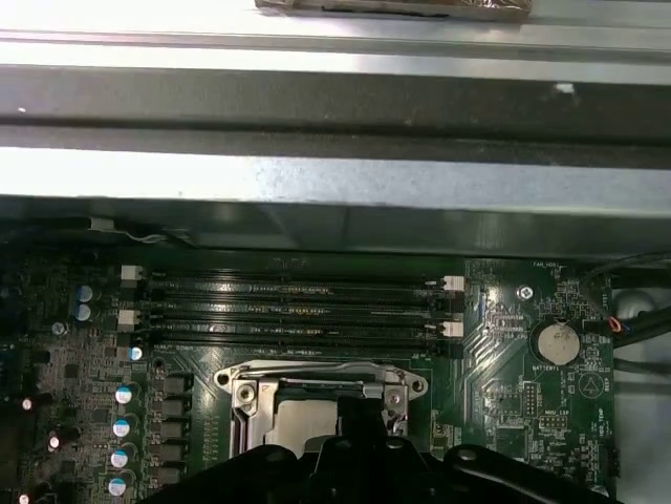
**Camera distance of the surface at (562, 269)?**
Depth: 20.4 centimetres.

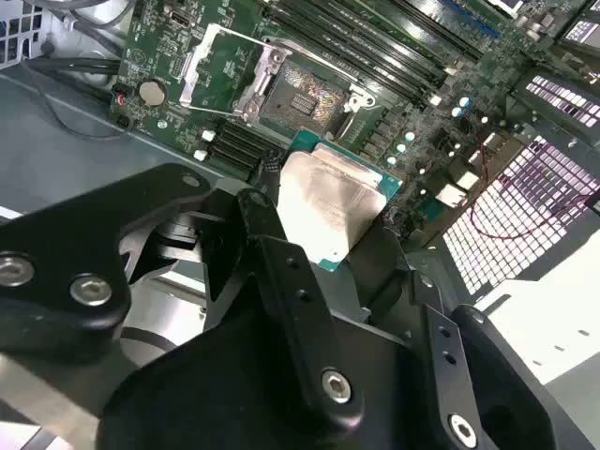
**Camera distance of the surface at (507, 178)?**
Depth: 29.2 centimetres.

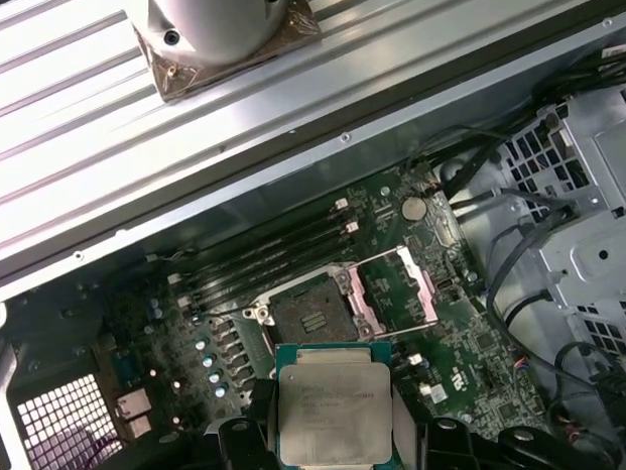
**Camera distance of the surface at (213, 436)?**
Depth: 11.0 centimetres.

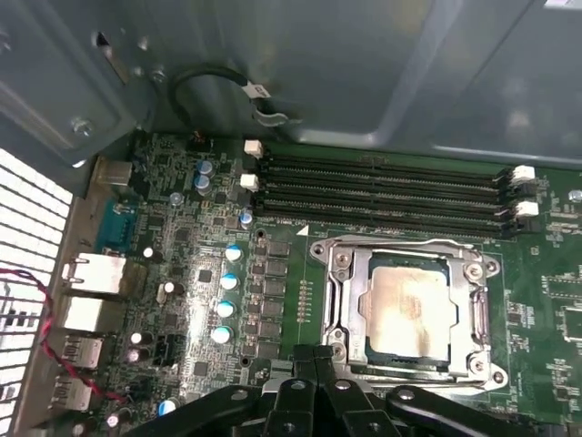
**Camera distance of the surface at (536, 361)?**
Depth: 18.1 centimetres.

